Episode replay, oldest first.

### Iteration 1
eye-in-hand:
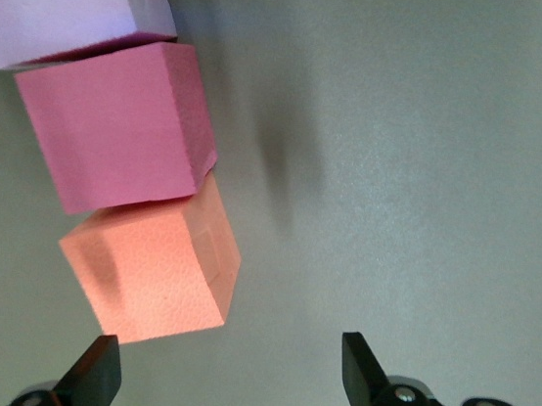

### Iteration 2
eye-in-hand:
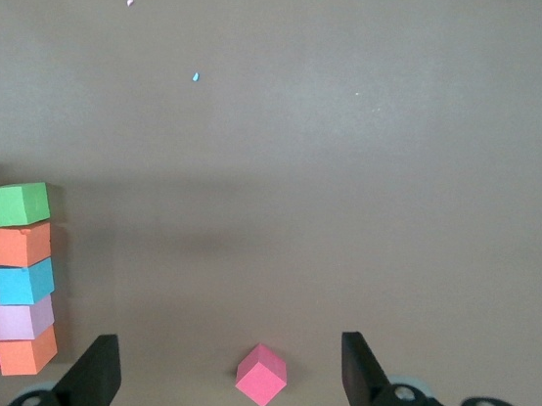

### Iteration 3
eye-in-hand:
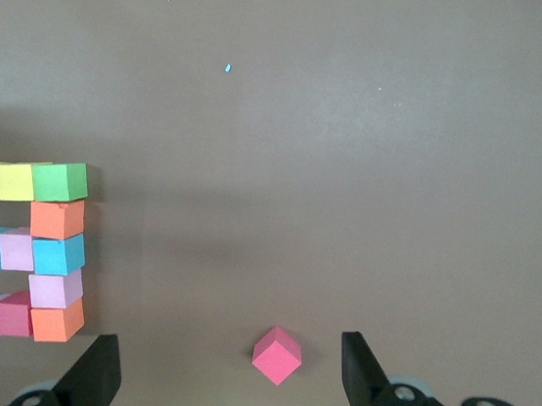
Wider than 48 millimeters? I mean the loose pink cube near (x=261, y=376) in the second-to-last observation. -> Yep.
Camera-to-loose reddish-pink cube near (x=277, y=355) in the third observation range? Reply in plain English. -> The distance from the camera to the loose reddish-pink cube near (x=277, y=355) in the third observation is 630 millimeters.
